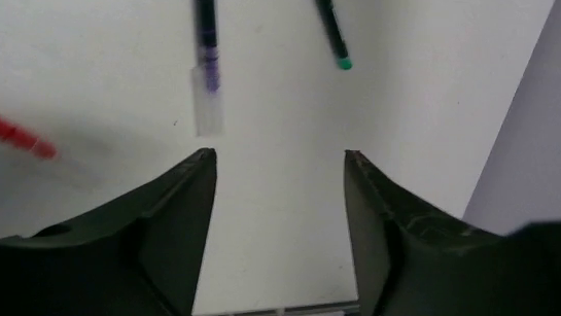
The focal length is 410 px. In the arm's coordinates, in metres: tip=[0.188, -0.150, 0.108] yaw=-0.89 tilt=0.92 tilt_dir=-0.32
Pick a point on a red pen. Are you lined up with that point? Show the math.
Red pen: at (7, 132)
Spot straight below the gripper: (142, 90)
Offset right in the image ≈ -0.063 m
Offset up in the image ≈ 0.001 m
Image right, in the arm's axes = (cos(yaw), sin(yaw)) = (cos(-0.89), sin(-0.89)) = (0.629, -0.777)
Image up, in the arm's axes = (-sin(yaw), cos(yaw)) = (0.777, 0.629)
Move = offset right × image right + offset up × image up = -0.063 × (0.629, -0.777) + 0.001 × (0.777, 0.629) = (-0.039, 0.050) m
Target = tip + move = (0.188, -0.150) + (-0.039, 0.050) = (0.149, -0.100) m
Distance to move = √((-0.039)² + 0.050²) = 0.063 m
Lined up (within 0.02 m)? 0.063 ≥ 0.02, so no
